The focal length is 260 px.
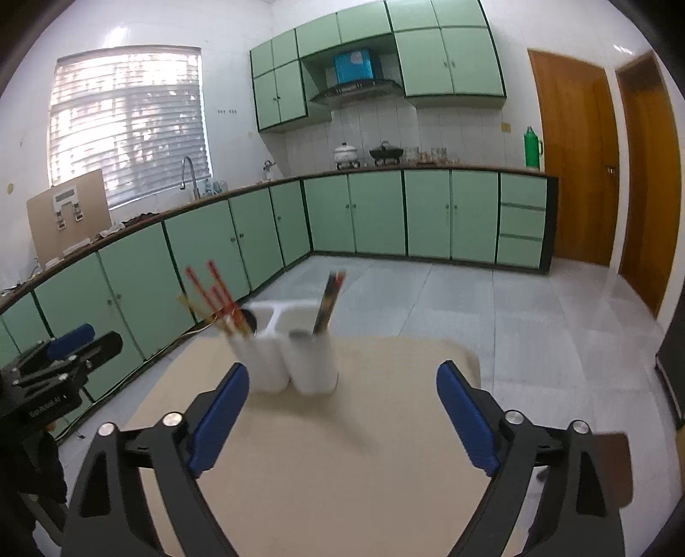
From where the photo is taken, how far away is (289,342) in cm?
31.0

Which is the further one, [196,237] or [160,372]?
[196,237]

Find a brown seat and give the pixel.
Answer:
(617, 461)

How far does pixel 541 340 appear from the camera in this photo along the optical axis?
1034 millimetres

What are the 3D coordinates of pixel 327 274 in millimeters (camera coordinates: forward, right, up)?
(2070, -121, 138)

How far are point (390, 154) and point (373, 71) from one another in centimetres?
82.9

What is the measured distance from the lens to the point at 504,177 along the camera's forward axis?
1.44m

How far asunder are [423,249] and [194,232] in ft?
5.45

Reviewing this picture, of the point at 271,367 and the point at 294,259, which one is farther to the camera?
the point at 294,259

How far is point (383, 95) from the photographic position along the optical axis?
74.00 inches

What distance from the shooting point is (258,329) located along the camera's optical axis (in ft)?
1.22

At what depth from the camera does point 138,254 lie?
1.07m

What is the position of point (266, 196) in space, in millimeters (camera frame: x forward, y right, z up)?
(1867, -581, 736)

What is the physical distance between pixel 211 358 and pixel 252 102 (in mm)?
2737

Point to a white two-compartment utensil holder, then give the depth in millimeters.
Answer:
(296, 360), 330 millimeters

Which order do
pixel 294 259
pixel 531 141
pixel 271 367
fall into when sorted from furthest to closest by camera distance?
pixel 294 259, pixel 531 141, pixel 271 367

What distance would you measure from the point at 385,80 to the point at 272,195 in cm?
130.6

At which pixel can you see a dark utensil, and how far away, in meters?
(328, 300), 0.255 meters

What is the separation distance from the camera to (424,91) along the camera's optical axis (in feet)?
4.80

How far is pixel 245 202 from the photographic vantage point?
167.7 centimetres
